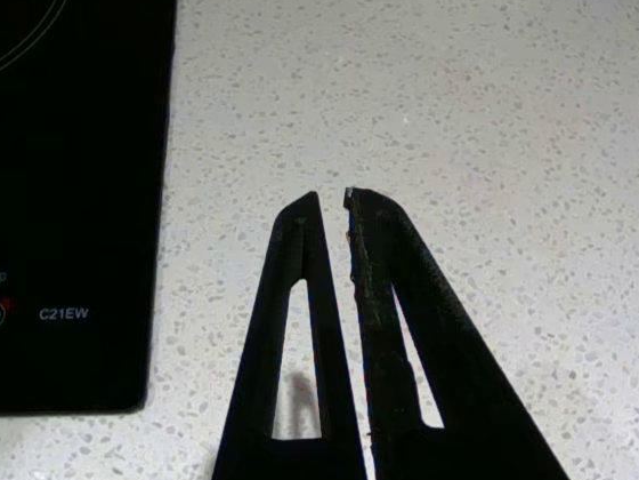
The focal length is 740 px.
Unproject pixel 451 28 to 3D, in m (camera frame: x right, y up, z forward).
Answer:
(0.068, 0.111, 0.387)

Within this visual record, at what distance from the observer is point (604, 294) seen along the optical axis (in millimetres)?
311

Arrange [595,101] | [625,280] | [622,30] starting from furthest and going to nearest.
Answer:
[622,30]
[595,101]
[625,280]

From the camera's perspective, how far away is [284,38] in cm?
38.2

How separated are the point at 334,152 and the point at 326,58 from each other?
0.060 meters

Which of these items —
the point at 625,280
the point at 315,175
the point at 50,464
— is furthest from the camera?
the point at 315,175

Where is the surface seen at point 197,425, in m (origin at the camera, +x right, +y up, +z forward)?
(-0.047, -0.071, 0.280)

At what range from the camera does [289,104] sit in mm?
360

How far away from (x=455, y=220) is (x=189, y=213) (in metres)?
0.118

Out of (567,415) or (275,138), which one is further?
(275,138)

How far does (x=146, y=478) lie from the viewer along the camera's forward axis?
0.270 m

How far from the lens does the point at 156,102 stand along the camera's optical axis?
35.6 centimetres

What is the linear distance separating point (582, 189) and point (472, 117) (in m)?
0.061

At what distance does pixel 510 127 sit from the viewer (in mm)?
354

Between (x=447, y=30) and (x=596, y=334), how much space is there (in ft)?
0.576

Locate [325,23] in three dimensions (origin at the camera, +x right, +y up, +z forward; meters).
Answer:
(0.003, 0.114, 0.388)

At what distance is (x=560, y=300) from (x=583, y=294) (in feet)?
0.034

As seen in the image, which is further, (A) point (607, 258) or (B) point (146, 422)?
(A) point (607, 258)

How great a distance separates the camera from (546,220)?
12.94 inches

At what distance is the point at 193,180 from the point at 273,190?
0.122 ft

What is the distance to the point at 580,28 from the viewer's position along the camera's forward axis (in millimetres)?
389

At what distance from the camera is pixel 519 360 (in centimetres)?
29.5

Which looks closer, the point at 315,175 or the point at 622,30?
the point at 315,175
